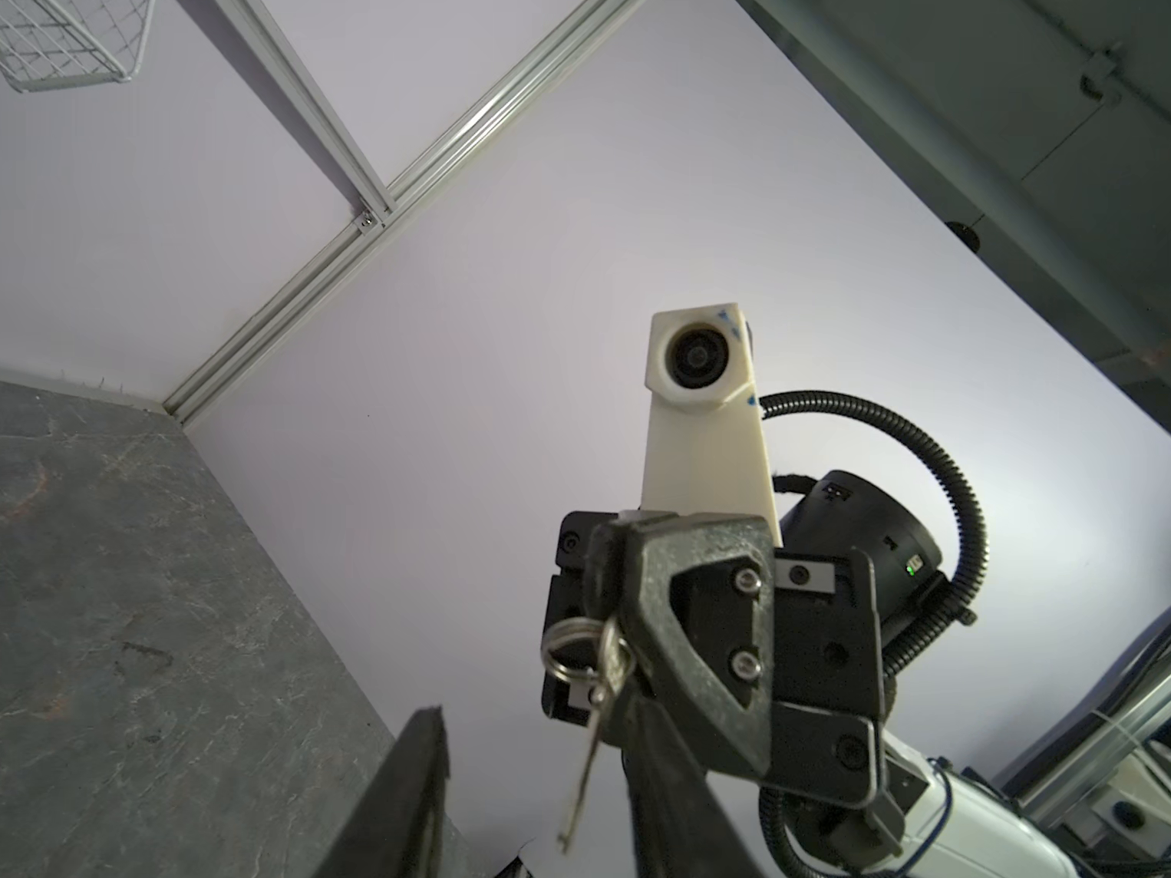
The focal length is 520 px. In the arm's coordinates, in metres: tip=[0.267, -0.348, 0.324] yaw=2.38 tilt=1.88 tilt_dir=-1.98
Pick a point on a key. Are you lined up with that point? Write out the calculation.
Key: at (617, 665)
Where the gripper would land if lowered straight down: (522, 741)
Offset right in the picture ≈ 0.007 m
Offset up in the picture ≈ 0.009 m
Picture right, in the arm's axes = (cos(yaw), sin(yaw)) = (cos(2.38), sin(2.38)) = (-0.724, 0.690)
Picture up, in the arm's axes = (-sin(yaw), cos(yaw)) = (-0.690, -0.724)
Move = offset right · picture right + offset up · picture up = 0.007 · (-0.724, 0.690) + 0.009 · (-0.690, -0.724) = (-0.011, -0.002) m
New position = tip + move = (0.267, -0.348) + (-0.011, -0.002) = (0.256, -0.350) m
Distance to move = √((-0.011)² + (-0.002)²) = 0.011 m
Lined up (within 0.02 m)? 0.011 < 0.02, so yes
